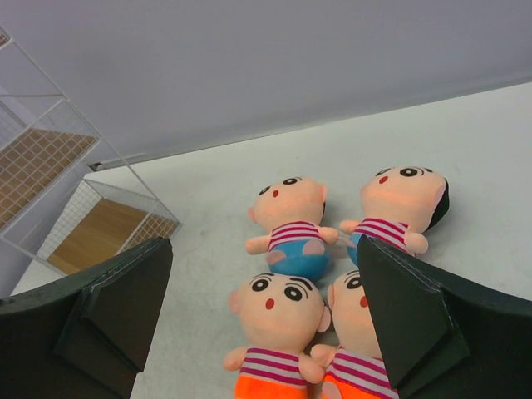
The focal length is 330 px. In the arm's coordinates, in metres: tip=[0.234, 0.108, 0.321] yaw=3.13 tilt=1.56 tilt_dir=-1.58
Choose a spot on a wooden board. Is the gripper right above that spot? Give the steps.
Wooden board: pixel (34, 160)
Spot straight below the gripper: (354, 366)
Offset right in the image ~ -0.355 m
Offset up in the image ~ 0.243 m
Image right, in the arm's axes = (cos(yaw), sin(yaw)) = (cos(3.13), sin(3.13)) = (-1.000, 0.012)
Image up, in the arm's axes = (-sin(yaw), cos(yaw)) = (-0.012, -1.000)
Move = offset right * image right + offset up * image up = -0.355 * (-1.000, 0.012) + 0.243 * (-0.012, -1.000) = (0.352, -0.247) m
Target = tip + move = (0.234, 0.108) + (0.352, -0.247) = (0.586, -0.139) m
Length of the move = sqrt(0.352**2 + (-0.247)**2) = 0.430 m
Lined up (within 0.02 m)? 0.430 >= 0.02, so no
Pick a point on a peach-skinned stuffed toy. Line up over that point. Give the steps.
Peach-skinned stuffed toy: pixel (288, 208)
Spot straight below the gripper: (354, 366)
Offset right in the image ~ -0.058 m
Offset up in the image ~ 0.218 m
Image right, in the arm's axes = (cos(yaw), sin(yaw)) = (cos(3.13), sin(3.13)) = (-1.000, 0.012)
Image up, in the arm's axes = (-sin(yaw), cos(yaw)) = (-0.012, -1.000)
Move = offset right * image right + offset up * image up = -0.058 * (-1.000, 0.012) + 0.218 * (-0.012, -1.000) = (0.055, -0.219) m
Target = tip + move = (0.234, 0.108) + (0.055, -0.219) = (0.289, -0.111) m
Length of the move = sqrt(0.055**2 + (-0.219)**2) = 0.226 m
Lined up before moving (within 0.02 m)? 0.226 >= 0.02, so no
